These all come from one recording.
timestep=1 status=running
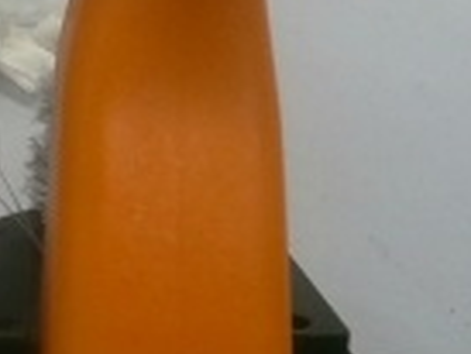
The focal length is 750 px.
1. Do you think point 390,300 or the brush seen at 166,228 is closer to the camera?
brush seen at 166,228
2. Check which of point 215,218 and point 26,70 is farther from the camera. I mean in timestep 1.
point 26,70
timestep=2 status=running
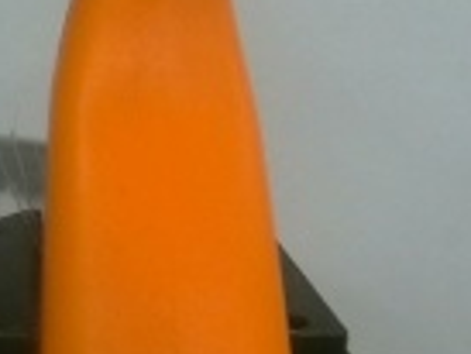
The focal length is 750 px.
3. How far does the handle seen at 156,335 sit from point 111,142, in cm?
2.2
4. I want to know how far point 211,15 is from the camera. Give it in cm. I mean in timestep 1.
8.2
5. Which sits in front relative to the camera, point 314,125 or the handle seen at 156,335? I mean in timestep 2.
handle seen at 156,335
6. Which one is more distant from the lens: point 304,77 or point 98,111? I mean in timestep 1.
point 304,77
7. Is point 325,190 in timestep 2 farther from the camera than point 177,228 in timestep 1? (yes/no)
yes
